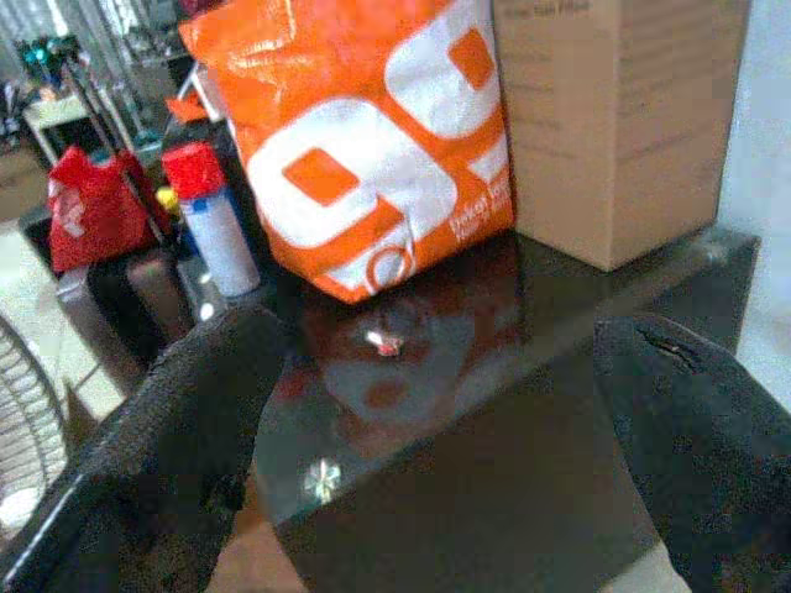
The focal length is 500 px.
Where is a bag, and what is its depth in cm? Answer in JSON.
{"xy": [363, 105], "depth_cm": 47.4}
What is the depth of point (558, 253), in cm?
59.0
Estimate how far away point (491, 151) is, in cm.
56.3
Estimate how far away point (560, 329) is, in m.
0.488
